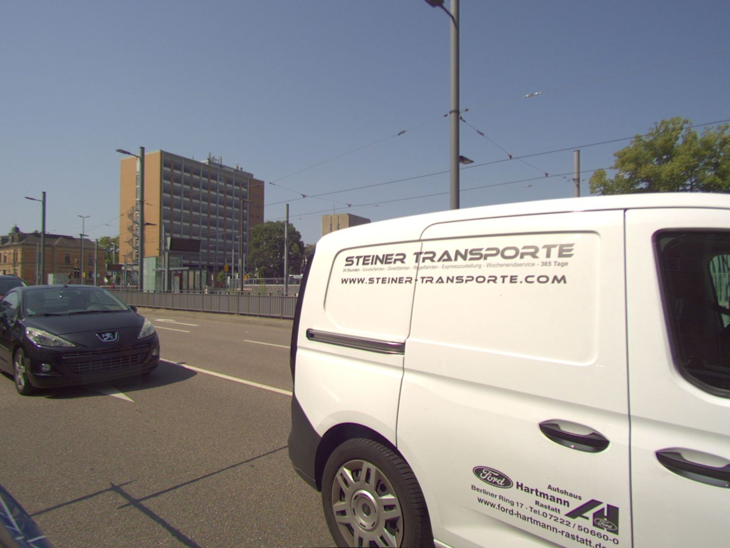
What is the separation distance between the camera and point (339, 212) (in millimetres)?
2628

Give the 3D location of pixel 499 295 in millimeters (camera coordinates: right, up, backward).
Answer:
(522, -81, -1778)

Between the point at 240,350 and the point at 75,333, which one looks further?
the point at 240,350

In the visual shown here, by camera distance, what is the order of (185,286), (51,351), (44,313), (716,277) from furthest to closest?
(185,286), (44,313), (51,351), (716,277)

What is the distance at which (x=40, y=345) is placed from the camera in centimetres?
579

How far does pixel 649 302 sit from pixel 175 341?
11485mm

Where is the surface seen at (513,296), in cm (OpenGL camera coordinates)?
(57, -8, -174)

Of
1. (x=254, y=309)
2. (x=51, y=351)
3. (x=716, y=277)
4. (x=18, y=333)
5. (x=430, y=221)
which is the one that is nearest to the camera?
(x=716, y=277)

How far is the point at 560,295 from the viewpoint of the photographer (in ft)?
5.32

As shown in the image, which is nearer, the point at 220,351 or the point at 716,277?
the point at 716,277

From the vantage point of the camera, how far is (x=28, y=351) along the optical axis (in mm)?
5636

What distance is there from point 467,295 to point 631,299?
0.58 meters

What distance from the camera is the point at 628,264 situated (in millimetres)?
1599

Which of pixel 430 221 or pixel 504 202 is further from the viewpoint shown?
pixel 430 221

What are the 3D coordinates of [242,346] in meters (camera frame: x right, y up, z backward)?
(-2.92, -1.68, -10.83)

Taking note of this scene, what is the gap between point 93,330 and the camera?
5980 millimetres

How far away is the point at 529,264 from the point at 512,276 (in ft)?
0.25

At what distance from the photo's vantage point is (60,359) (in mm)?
5491

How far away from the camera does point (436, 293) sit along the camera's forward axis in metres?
2.00

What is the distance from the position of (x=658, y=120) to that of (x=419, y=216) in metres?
1.05

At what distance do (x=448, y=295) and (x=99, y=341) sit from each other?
5530 mm

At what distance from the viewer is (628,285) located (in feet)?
5.04

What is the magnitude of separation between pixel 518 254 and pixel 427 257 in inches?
16.9
